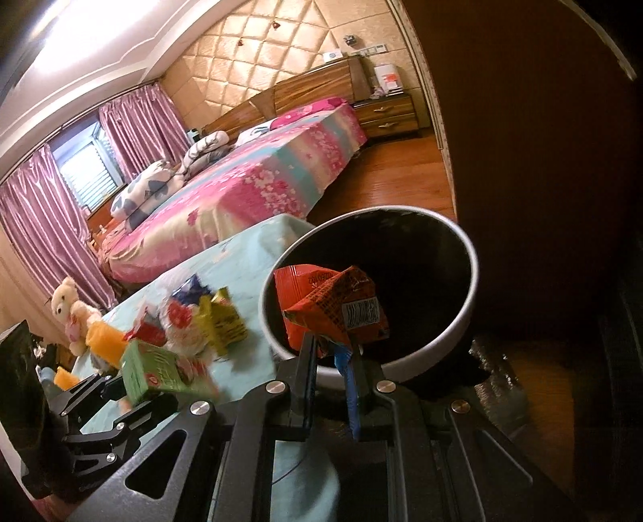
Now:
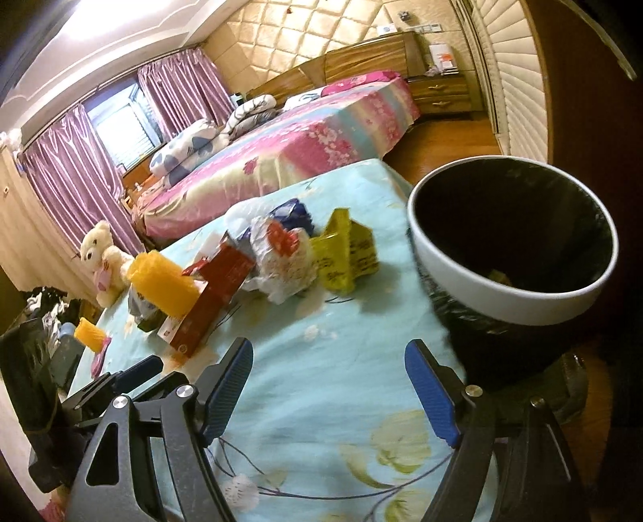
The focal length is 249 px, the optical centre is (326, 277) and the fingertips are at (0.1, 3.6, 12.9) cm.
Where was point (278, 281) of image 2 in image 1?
[179, 347]
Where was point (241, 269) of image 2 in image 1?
[157, 338]
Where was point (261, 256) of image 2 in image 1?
[166, 329]
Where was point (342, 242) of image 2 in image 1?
[209, 321]
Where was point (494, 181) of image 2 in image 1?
[370, 232]
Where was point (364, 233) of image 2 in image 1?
[227, 311]
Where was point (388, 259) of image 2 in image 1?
[254, 326]
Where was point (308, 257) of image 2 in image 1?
[199, 328]
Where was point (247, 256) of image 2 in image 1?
[159, 329]
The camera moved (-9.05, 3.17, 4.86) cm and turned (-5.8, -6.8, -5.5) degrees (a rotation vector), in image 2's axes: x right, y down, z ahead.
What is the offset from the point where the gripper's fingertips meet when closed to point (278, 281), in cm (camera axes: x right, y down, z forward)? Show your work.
In image 1: (179, 347)
Lens distortion: too large to triangulate
Estimated depth ≈ 18.3 cm
Right of the camera = (x − centre x) × depth / focal length = (278 − 326) × 18.3 / 249 = -3.5 cm
Down from the camera = (y − centre y) × depth / focal length = (281 − 277) × 18.3 / 249 = 0.3 cm
Offset = (right, down, depth) − fingertips = (-3.5, 0.3, 18.3) − (0.1, 3.6, 12.9) = (-3.6, -3.3, 5.4) cm
Between the fingers? no
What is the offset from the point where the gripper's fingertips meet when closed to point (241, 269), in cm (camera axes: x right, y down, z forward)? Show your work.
In image 1: (157, 338)
Lens distortion: too large to triangulate
Estimated depth ≈ 19.0 cm
Right of the camera ≈ -6.8 cm
Down from the camera ≈ -0.6 cm
Offset = (right, down, depth) − fingertips = (-6.8, -0.6, 19.0) − (0.1, 3.6, 12.9) = (-6.9, -4.2, 6.1) cm
Between the fingers? no
